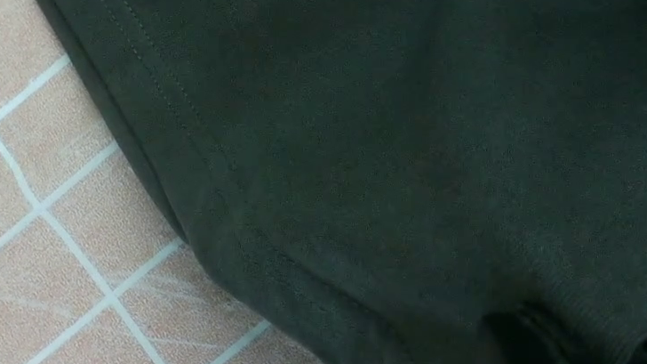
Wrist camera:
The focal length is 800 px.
**What's the depth of the spot at (x=138, y=264) in this frame? Answer in cm. Reply in plain English.**
Estimated at 26.5 cm.

**What's the depth of the spot at (x=95, y=268) in this frame? Answer in cm. Reply in plain English.**
Estimated at 26.6 cm.

**What's the depth of the spot at (x=182, y=199) in this frame? Answer in cm. Reply in plain English.**
Estimated at 24.7 cm.

